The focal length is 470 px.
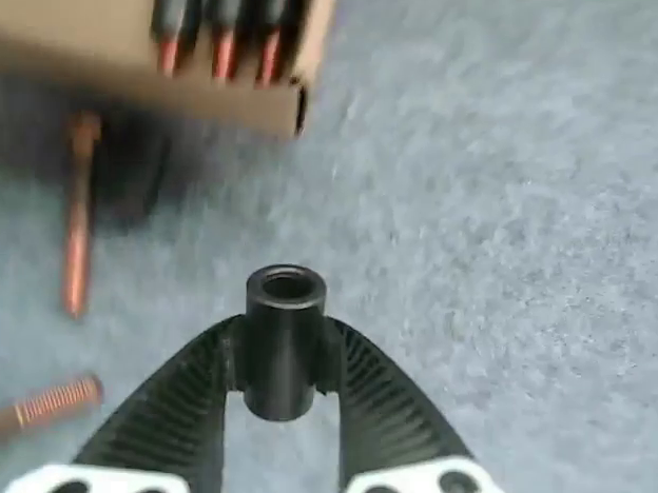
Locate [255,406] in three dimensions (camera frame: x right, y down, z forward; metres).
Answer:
(-0.019, 0.040, 0.121)

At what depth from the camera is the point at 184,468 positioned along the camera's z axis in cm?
7.9

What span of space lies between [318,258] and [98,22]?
0.436 feet

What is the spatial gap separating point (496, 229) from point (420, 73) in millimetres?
76

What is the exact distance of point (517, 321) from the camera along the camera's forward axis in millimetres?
211

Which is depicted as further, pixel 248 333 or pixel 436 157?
pixel 436 157

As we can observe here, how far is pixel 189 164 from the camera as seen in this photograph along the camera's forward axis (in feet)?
0.665

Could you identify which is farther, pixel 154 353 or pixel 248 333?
pixel 154 353

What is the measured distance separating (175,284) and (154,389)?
0.111 m

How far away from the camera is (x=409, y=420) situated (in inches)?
3.55

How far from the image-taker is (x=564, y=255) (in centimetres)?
21.2

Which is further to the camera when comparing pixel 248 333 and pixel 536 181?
pixel 536 181

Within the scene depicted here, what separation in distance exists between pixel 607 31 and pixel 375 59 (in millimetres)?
107

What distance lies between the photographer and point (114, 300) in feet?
0.659

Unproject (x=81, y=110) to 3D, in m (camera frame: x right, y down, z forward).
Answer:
(-0.103, -0.057, 0.202)

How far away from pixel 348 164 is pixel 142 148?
8.7cm

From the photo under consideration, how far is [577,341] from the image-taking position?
21.3 cm

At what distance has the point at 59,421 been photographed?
7.89 inches

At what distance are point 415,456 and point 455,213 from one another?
0.143 metres

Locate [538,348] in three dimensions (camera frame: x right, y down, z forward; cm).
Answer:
(9.4, 4.6, 21.2)

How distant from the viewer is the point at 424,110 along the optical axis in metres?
0.207
